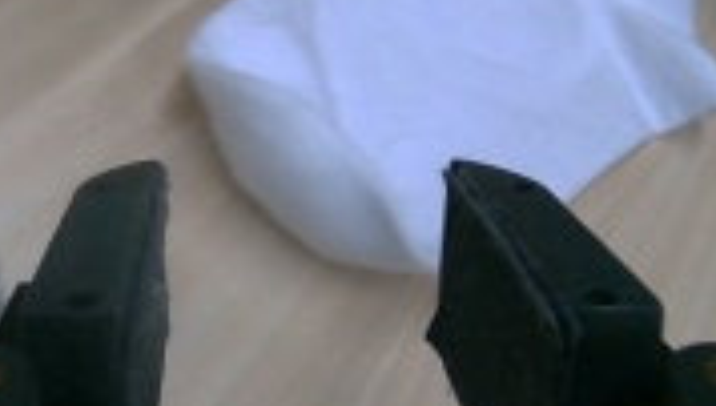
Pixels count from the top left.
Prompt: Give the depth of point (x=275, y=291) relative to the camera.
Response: Point (x=275, y=291) sits about 16.7 cm away.

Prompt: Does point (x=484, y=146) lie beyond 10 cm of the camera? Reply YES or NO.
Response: YES

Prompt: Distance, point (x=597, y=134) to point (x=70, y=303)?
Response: Approximately 19.2 cm.

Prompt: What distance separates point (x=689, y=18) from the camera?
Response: I'd say 29.9 cm.

